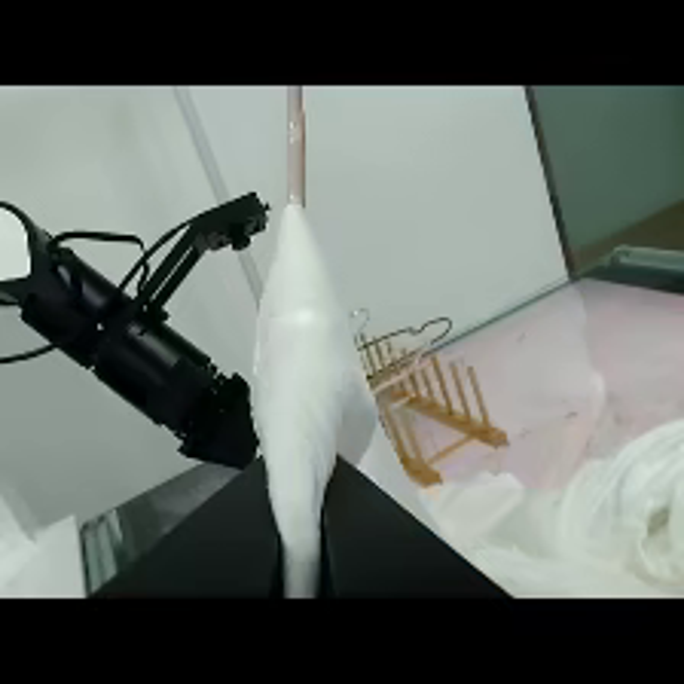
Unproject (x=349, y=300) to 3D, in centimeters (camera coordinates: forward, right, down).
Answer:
(128.4, 9.6, -13.8)

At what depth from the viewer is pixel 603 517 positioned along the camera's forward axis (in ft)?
2.151

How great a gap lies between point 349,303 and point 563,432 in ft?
1.625

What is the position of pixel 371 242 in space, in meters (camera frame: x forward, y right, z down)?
(1.270, 0.134, -0.242)

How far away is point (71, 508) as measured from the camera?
3.959 ft

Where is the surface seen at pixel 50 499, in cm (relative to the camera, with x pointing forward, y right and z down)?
(119.3, -41.9, 21.0)

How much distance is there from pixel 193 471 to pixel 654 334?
770 mm

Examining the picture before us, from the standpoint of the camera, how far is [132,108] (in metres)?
1.091

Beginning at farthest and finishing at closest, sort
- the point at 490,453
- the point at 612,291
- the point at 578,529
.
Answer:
the point at 612,291, the point at 490,453, the point at 578,529

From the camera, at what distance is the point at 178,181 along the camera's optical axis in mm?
1137

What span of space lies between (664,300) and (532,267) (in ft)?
0.948

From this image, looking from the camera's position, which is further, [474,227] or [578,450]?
[474,227]

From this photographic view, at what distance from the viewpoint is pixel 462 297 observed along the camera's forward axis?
4.448 ft

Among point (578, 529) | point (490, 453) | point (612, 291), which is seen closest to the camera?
point (578, 529)

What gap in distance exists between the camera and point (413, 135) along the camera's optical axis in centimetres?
124.8

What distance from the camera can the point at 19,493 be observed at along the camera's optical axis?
46.23 inches

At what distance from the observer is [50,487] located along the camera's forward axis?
3.898 ft

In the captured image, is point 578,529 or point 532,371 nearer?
point 578,529

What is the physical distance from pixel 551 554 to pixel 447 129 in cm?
88.6

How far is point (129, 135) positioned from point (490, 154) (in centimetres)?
65.4

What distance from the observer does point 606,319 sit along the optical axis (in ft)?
3.847

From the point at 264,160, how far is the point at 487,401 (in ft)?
1.757
